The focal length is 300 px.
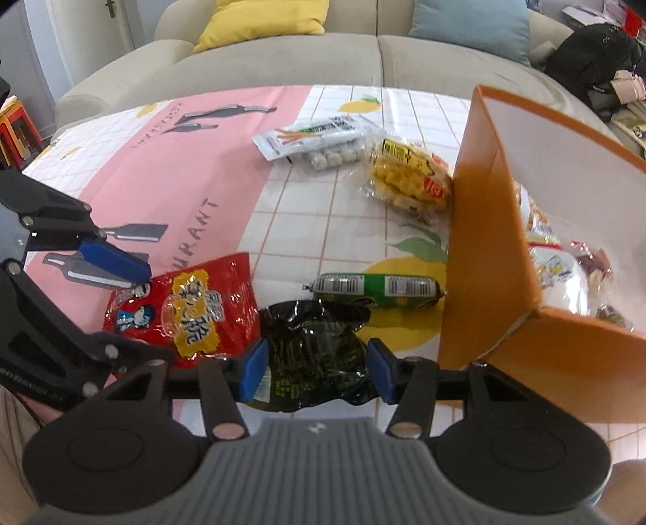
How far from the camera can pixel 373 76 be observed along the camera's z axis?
0.52 meters

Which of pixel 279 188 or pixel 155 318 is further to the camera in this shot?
pixel 279 188

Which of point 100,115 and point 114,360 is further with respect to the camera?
point 100,115

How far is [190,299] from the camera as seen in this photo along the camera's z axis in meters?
0.18

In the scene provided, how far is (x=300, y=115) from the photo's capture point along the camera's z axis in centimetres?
38.9

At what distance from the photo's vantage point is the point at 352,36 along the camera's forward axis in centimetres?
75.1

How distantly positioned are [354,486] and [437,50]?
957mm

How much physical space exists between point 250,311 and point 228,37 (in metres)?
1.00

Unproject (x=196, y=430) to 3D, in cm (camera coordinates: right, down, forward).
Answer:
(-7.7, 9.9, 15.9)

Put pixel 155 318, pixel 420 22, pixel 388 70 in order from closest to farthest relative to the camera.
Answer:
pixel 155 318 < pixel 388 70 < pixel 420 22

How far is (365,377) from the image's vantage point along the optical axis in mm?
127

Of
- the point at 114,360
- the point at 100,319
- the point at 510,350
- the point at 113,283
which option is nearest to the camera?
the point at 510,350

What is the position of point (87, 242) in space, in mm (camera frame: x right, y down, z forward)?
(-147, -19, 150)

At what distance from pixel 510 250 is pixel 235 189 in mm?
265

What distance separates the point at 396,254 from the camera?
23.3 centimetres

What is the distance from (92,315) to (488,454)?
0.29 metres

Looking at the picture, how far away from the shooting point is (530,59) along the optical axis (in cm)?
67.0

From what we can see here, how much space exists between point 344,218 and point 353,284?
0.09m

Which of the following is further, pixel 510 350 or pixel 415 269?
pixel 415 269

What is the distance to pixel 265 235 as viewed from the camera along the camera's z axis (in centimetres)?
25.2

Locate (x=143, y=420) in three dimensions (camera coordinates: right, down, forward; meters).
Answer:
(-0.039, 0.033, 0.053)

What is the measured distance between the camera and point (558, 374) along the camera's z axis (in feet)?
0.29
